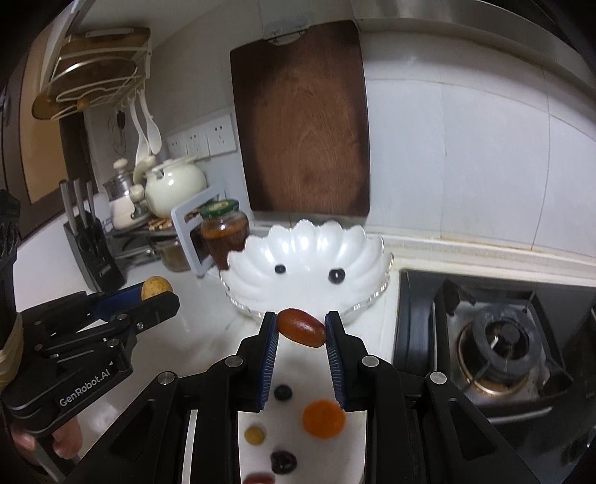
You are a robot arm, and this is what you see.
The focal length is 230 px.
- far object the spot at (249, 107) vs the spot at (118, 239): the spot at (118, 239)
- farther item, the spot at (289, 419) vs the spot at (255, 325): the spot at (255, 325)
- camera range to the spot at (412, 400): 58 mm
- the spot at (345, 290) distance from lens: 383 mm
